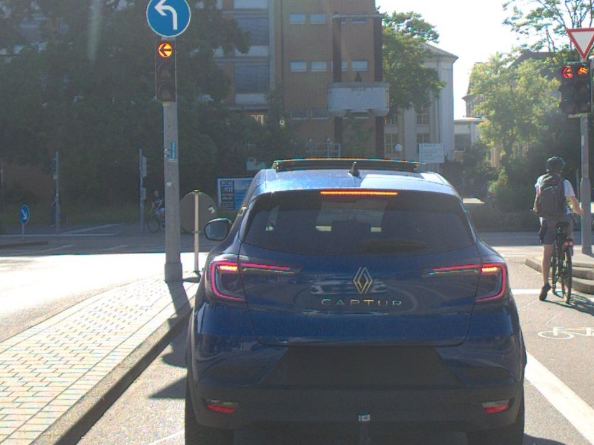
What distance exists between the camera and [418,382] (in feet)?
16.0

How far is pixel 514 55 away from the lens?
6831 centimetres

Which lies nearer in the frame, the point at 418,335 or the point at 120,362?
the point at 418,335

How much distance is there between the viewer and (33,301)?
1311 centimetres

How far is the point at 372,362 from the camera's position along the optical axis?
190 inches

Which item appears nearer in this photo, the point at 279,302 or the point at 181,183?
the point at 279,302

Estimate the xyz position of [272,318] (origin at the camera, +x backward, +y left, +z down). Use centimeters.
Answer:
(-490, 12, 44)

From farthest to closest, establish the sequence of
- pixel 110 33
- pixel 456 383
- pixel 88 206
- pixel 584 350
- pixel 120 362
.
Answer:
1. pixel 88 206
2. pixel 110 33
3. pixel 584 350
4. pixel 120 362
5. pixel 456 383

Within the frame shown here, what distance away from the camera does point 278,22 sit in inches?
3111

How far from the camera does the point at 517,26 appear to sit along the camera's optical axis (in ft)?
230

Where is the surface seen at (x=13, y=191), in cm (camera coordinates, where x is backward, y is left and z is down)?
(-6621, 1836, -198)

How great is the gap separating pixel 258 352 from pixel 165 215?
39542mm

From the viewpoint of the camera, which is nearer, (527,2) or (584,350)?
(584,350)

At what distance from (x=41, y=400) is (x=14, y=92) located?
44.8 metres

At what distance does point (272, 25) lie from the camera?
78982 mm

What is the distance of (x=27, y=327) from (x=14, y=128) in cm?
4412

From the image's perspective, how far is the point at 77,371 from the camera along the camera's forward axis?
748cm

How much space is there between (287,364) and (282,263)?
47cm

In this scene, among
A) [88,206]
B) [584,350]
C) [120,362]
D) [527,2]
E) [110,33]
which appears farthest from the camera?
[527,2]

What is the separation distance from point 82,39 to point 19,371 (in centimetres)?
4487

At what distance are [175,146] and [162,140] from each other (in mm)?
5454

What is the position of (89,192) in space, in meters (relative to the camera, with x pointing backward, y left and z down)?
(-63.43, 12.90, -1.80)

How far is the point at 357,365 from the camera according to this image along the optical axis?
15.8 ft
